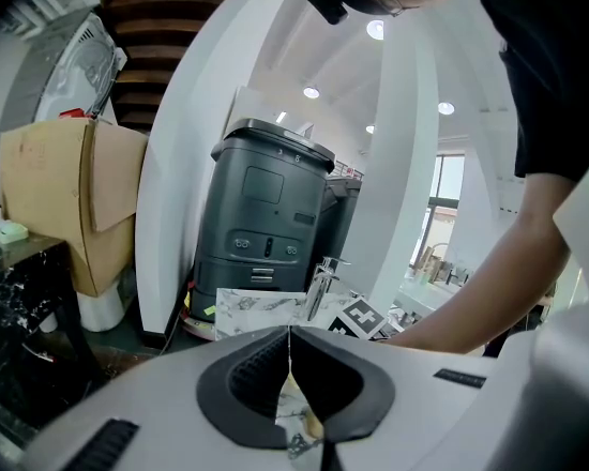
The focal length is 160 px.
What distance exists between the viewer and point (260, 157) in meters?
0.597

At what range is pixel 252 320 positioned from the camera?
0.323m

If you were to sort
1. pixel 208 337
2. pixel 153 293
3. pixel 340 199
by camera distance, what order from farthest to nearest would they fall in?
1. pixel 340 199
2. pixel 208 337
3. pixel 153 293

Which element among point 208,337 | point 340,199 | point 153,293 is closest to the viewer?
point 153,293

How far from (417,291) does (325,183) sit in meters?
0.810

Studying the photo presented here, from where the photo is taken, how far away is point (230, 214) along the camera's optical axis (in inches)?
23.75

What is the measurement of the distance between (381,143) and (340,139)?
417.6 centimetres

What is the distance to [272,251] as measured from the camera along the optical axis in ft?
2.296

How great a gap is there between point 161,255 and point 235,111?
159.2cm

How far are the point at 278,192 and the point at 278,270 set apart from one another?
1.150 feet

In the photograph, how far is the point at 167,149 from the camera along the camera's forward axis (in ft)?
1.310

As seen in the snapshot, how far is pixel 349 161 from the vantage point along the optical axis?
4.270 m

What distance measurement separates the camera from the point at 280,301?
0.383 metres

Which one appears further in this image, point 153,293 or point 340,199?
point 340,199

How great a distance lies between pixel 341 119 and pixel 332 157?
14.626 feet

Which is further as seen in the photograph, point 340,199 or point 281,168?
point 340,199

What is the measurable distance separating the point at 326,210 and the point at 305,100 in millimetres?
4167

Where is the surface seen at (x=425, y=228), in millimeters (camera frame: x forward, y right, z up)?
(4673, 4427, 296)

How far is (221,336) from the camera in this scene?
208 millimetres

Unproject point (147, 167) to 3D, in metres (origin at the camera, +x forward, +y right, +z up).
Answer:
(0.384, -0.460, 0.224)

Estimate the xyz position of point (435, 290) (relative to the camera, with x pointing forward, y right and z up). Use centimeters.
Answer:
(93.8, 103.7, -38.5)

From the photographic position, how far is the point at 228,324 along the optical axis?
9.41 inches

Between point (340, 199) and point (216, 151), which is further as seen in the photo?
point (340, 199)
